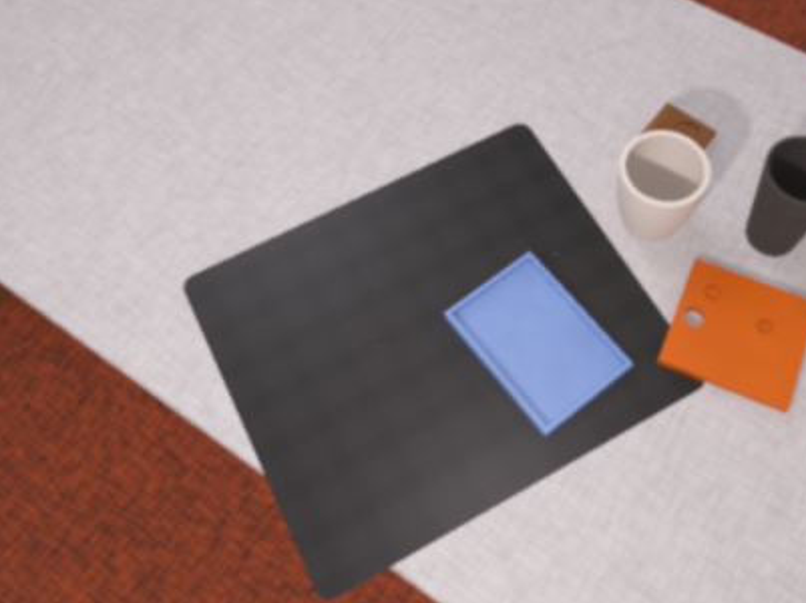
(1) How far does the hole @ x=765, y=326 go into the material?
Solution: about 0.4 cm
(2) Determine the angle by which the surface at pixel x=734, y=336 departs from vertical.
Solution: about 90°
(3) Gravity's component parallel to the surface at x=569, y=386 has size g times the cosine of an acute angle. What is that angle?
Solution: about 89°
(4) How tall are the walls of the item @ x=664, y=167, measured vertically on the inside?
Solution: about 8.4 cm
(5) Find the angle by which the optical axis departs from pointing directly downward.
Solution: about 25°
